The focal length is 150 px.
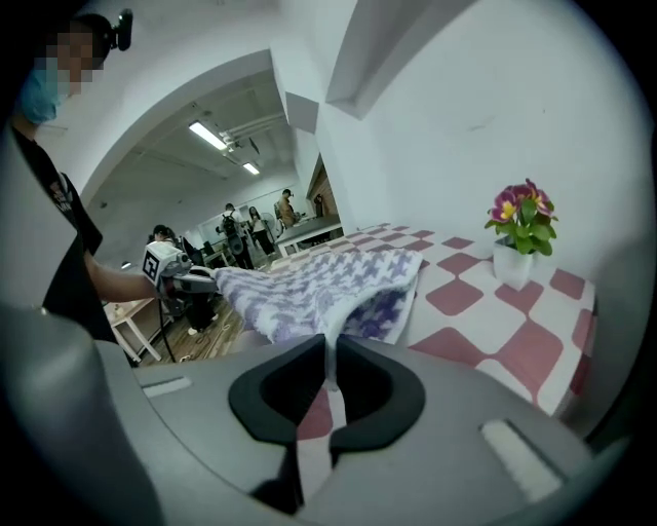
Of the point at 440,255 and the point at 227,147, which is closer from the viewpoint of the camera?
the point at 440,255

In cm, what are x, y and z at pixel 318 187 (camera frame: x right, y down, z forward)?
(-20.6, -140.6, 286.8)

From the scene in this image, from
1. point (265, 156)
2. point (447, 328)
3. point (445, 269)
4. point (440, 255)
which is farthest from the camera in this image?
point (265, 156)

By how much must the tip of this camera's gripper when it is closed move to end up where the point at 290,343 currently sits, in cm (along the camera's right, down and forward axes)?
(-1.8, 0.1, -1.7)

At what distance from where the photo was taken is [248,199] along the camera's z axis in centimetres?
482.0

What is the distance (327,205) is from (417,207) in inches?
89.39

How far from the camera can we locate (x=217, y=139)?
2.145 metres

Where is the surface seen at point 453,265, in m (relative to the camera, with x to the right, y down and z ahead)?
(0.256, 0.013, 0.270)

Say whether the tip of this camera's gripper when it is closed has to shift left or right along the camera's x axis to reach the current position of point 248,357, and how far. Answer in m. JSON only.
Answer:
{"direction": "left", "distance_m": 0.035}

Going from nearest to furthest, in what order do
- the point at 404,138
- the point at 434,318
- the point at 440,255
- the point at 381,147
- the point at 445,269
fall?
the point at 434,318, the point at 445,269, the point at 440,255, the point at 404,138, the point at 381,147

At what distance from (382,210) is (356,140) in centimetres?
41.2

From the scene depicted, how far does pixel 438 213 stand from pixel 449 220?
0.051 m

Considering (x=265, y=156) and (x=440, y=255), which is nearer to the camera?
(x=440, y=255)

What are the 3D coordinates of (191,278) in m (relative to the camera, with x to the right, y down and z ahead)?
(-0.278, 0.040, 0.251)

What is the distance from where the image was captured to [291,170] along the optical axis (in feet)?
15.740

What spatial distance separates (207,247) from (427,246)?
5.411 m

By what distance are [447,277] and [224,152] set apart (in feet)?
14.519

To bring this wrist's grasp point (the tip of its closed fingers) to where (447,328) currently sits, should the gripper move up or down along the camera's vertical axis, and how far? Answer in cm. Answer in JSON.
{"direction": "down", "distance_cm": 3.6}

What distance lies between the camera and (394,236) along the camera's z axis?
530 mm

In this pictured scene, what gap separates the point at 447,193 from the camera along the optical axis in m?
0.401

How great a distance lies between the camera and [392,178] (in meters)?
0.657

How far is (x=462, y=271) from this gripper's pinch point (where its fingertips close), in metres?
0.296

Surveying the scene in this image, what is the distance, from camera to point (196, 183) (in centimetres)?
407.5

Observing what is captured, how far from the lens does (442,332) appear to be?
16.0cm

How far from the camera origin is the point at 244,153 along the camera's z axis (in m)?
3.332

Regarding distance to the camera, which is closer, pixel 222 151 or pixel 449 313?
pixel 449 313

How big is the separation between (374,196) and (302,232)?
3.031 ft
